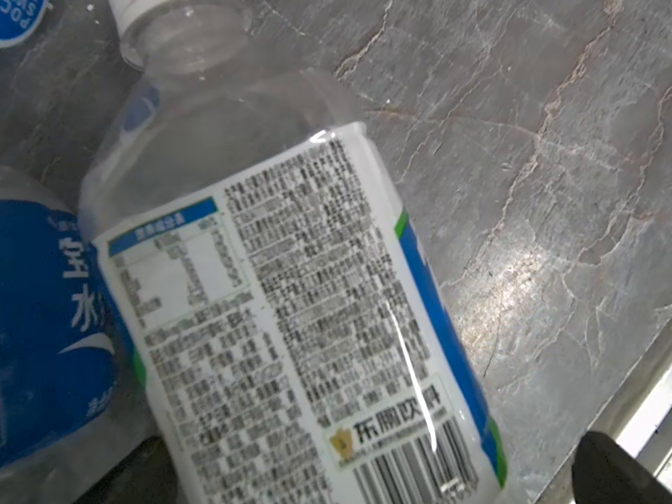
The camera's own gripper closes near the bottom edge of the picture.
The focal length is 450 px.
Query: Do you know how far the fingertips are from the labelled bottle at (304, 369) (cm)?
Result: 3.1 centimeters, roughly.
